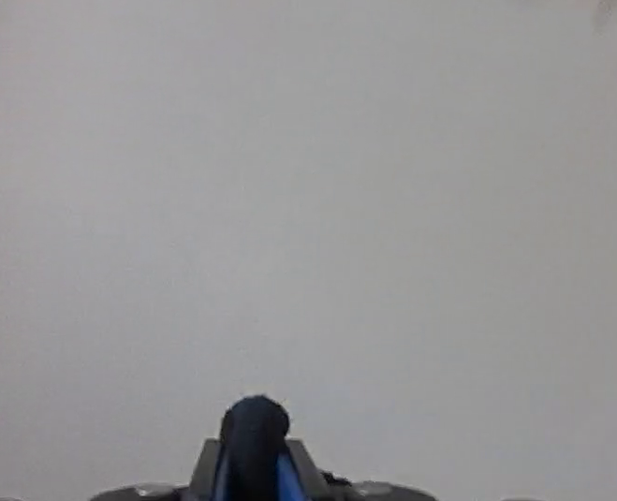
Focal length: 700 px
The distance between the lens and the surface at (580,287) is 504 millimeters.
Relative to the camera, the surface at (532,455) sits at a depth of 509 millimeters.
Along the camera's viewing axis, the surface at (413,10) is 468 millimeters out.
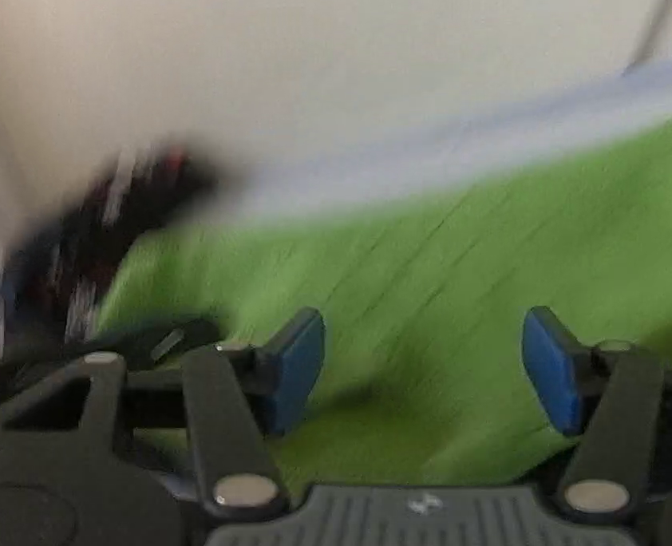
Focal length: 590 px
The distance between the lens and the surface at (309,192) is 537 millimeters.
Relative to the camera, the surface at (243,38) sits at a depth of 513 millimeters.
Along the camera's viewing axis, the surface at (551,142) is 409 millimeters out.
